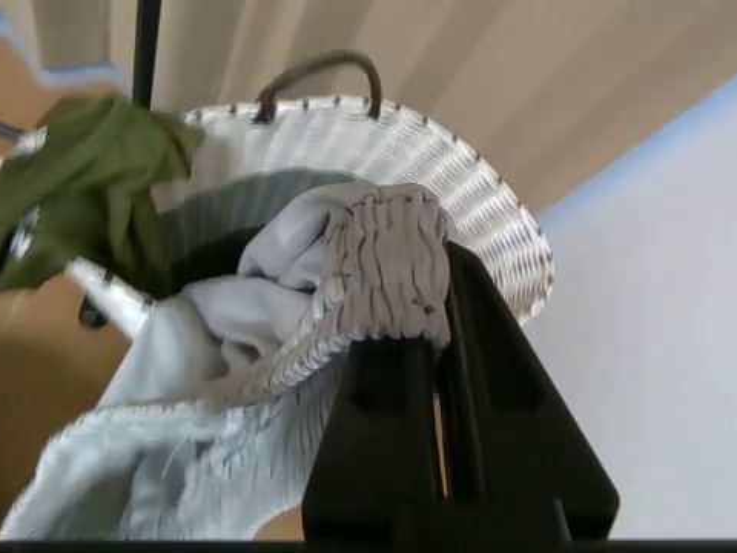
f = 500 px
How much more remote from the camera is point 218,145 than point 46,226 (m)? Round it.
=> 0.12 m.
Please compare point 16,209 and point 659,228 and say which is nearer to the camera.
=> Point 16,209.
Tell me how far it is between point 80,243 and point 659,228. In m, please. Round it.
=> 0.78 m.
How far does point 46,226 sit from point 218,145 (m)? Round it.
=> 0.17 m.
